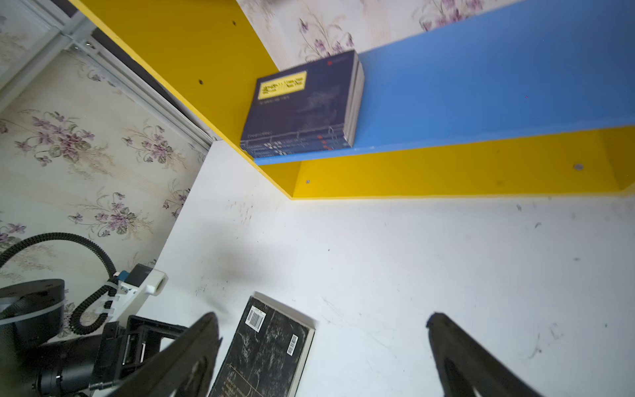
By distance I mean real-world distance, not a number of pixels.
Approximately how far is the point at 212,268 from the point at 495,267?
0.543m

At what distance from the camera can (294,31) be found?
1.509 feet

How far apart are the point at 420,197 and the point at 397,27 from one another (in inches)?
11.50

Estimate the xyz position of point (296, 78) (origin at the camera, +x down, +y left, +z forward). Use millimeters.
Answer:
(-177, 40, 357)

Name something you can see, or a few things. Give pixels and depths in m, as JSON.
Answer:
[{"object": "blue board", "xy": [481, 86], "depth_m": 0.265}]

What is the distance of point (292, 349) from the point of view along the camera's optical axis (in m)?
0.347

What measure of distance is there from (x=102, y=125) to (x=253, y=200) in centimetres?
43.6

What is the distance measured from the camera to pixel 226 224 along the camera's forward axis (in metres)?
0.569

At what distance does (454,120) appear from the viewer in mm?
261

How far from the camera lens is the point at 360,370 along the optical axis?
12.39 inches

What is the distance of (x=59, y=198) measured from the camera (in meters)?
0.513

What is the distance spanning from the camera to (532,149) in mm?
332

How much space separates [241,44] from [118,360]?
44.1 cm

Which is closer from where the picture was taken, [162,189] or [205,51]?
[205,51]

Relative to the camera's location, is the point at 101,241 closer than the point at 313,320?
No

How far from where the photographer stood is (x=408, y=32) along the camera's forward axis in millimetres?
408

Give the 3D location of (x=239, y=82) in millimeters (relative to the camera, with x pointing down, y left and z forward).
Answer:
(-175, 136, 365)

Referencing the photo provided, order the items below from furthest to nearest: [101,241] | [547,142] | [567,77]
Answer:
[101,241] > [547,142] > [567,77]
